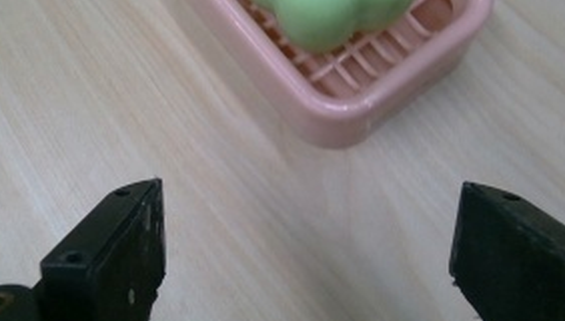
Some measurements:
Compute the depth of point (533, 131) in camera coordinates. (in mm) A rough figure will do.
About 179 mm.
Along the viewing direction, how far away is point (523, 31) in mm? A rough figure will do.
About 188 mm.
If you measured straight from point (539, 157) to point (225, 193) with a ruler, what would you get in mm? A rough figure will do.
About 126 mm.
